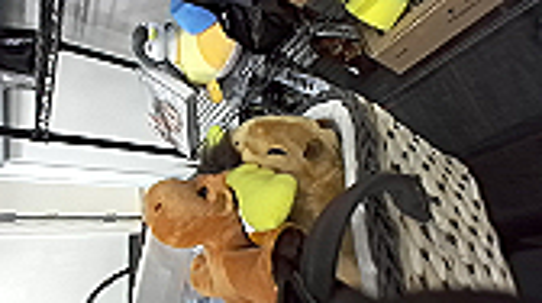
Input: Who's farther from the camera here, the point at x=501, y=33 or the point at x=417, y=104? Answer in a sentence.
Output: Out of the point at x=501, y=33 and the point at x=417, y=104, the one further from the camera is the point at x=417, y=104.
Input: Who's farther from the camera here, the point at x=427, y=88 or the point at x=111, y=124? Answer in a sentence.
Output: Out of the point at x=427, y=88 and the point at x=111, y=124, the one further from the camera is the point at x=111, y=124.
Input: How far away from the viewer does the point at x=24, y=101 sit? Tell me briefly.
Output: The camera depth at the point at x=24, y=101 is 1540 millimeters.
